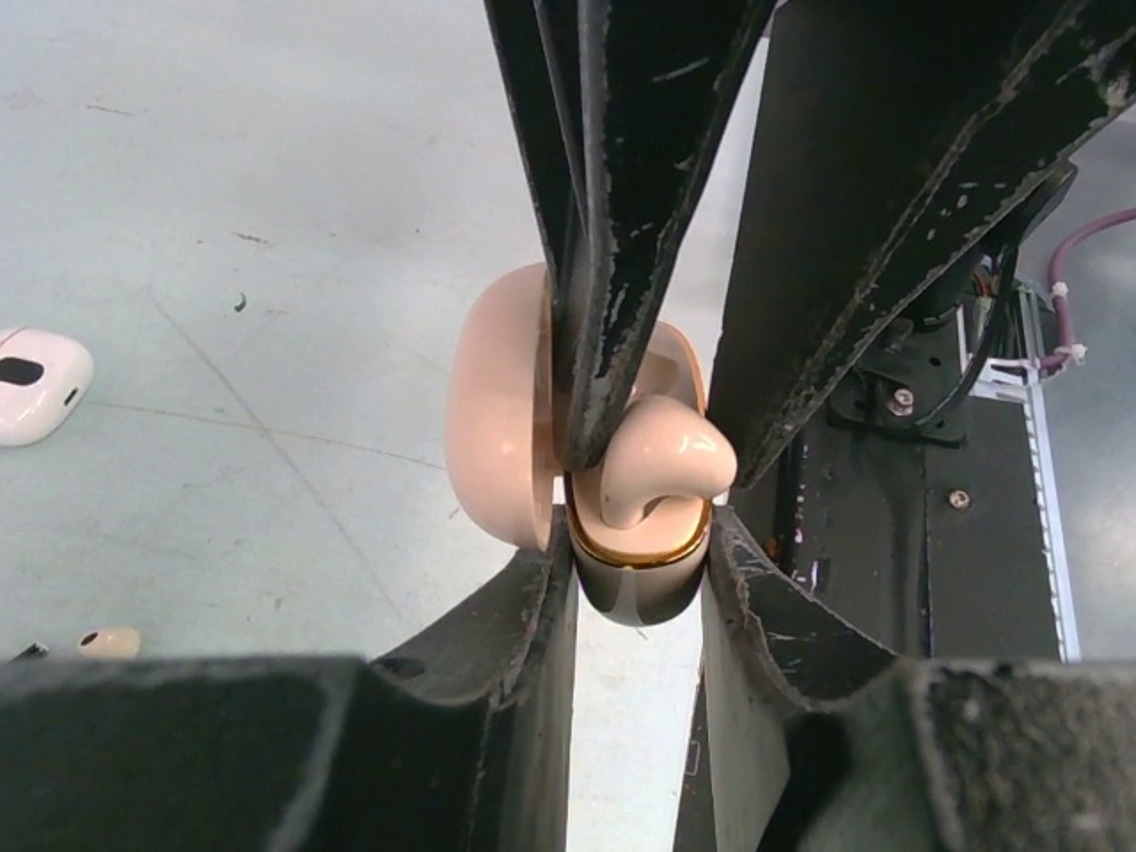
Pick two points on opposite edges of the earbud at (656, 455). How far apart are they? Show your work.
Actual size ≈ 1.8 cm
Edges: (601, 476), (719, 432)
Size in pixels = √((719 − 601)² + (476 − 432)²) = 126 px
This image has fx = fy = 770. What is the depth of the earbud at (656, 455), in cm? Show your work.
Distance = focal length × actual size ÷ size in pixels = 770 × 1.8 ÷ 126 = 11.0 cm
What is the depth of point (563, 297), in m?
0.11
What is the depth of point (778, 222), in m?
0.11
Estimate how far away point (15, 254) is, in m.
0.37
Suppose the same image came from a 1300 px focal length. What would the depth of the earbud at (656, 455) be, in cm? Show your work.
Distance = focal length × actual size ÷ size in pixels = 1300 × 1.8 ÷ 126 = 18.6 cm
